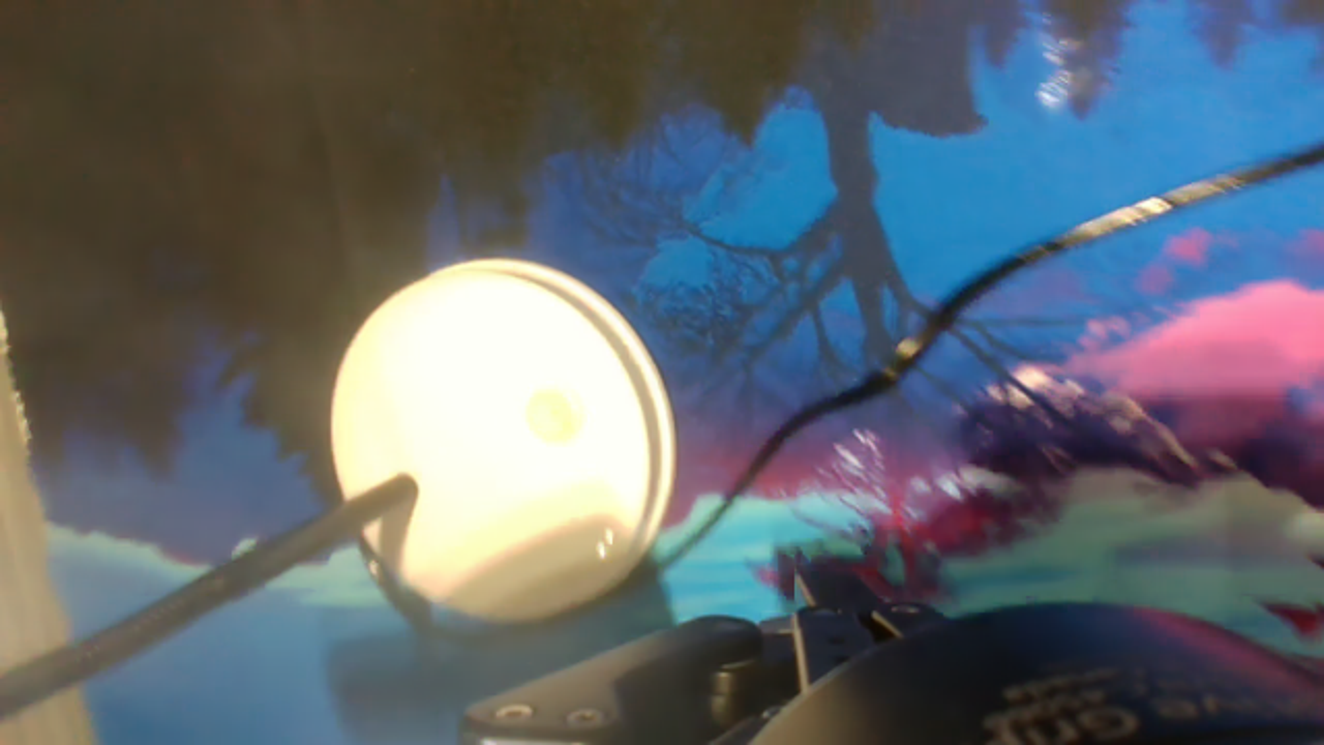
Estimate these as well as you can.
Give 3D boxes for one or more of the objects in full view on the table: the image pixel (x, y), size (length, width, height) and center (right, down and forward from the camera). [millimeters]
white round lamp base: [532, 423]; [135, 132, 30]; [-61, 27, 364] mm

